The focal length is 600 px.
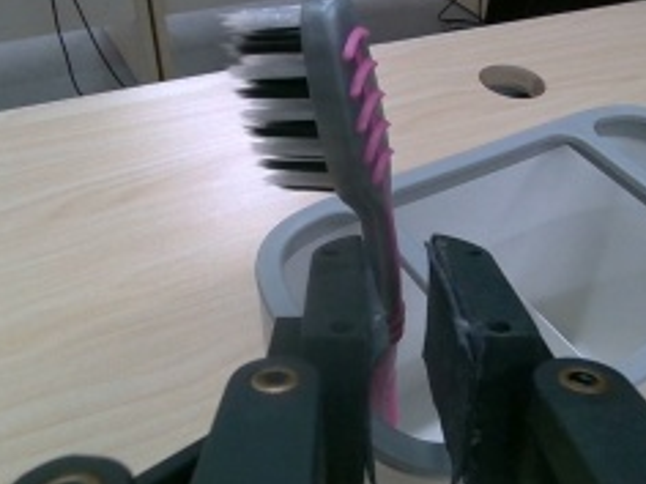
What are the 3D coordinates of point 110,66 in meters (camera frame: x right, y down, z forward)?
(-0.516, -0.427, 1.465)

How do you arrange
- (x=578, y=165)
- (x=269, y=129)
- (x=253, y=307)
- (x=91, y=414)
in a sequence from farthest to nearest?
(x=253, y=307) > (x=91, y=414) > (x=578, y=165) > (x=269, y=129)

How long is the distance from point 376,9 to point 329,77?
2032 millimetres

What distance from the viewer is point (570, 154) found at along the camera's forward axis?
0.603ft

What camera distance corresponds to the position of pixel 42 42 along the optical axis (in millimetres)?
1482

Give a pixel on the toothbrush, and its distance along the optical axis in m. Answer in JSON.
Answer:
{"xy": [349, 127], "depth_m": 0.083}

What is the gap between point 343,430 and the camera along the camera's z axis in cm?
7.6

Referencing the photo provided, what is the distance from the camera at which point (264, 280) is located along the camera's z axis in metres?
0.132

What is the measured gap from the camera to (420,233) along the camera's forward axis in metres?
0.175

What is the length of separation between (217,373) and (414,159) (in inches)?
7.19

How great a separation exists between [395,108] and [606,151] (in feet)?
0.770

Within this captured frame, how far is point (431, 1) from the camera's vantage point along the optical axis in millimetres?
2057

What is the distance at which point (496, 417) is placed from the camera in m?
0.077

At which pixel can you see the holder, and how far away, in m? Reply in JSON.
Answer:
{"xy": [636, 236], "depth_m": 0.196}

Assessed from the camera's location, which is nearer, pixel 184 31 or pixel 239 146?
pixel 239 146

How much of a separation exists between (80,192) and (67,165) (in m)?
0.027

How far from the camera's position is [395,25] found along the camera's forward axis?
6.211 ft

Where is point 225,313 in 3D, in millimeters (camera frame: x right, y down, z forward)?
(-43, 32, 268)

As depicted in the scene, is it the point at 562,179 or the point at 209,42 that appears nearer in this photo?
the point at 562,179
